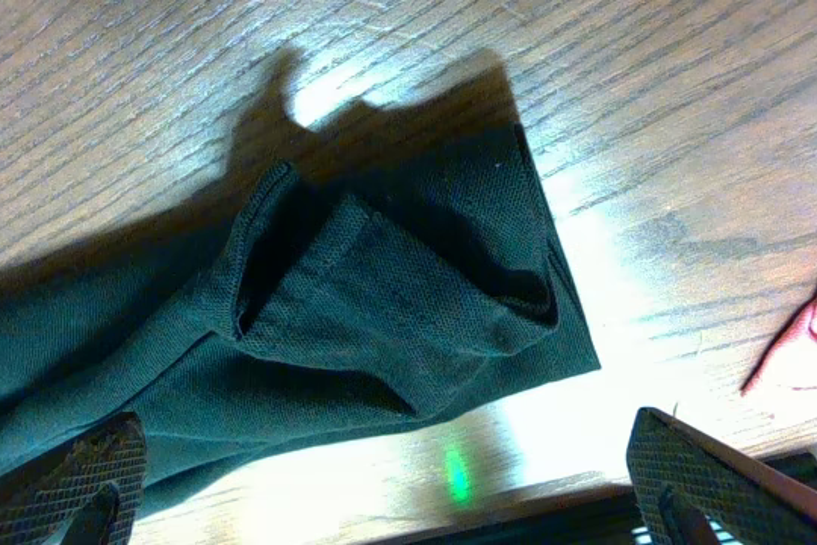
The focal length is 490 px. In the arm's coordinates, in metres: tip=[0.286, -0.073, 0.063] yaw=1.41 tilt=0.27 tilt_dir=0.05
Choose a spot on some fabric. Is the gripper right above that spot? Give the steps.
Fabric: at (332, 323)
Going straight down, the gripper lands at: (375, 318)
Error right in the image ≈ -0.011 m
Error up in the image ≈ -0.002 m
Image right, in the arm's axes = (cos(yaw), sin(yaw)) = (cos(1.41), sin(1.41)) = (0.160, 0.987)
Image up, in the arm's axes = (-sin(yaw), cos(yaw)) = (-0.987, 0.160)
Move = error right * image right + error up * image up = -0.011 * (0.160, 0.987) + (-0.002) * (-0.987, 0.160) = (0.000, -0.011) m
New position = tip + move = (0.286, -0.073) + (0.000, -0.011) = (0.286, -0.084) m
Length of the move = sqrt(0.000^2 + (-0.011)^2) = 0.011 m
Lined up (within 0.02 m)? 0.011 < 0.02, so yes
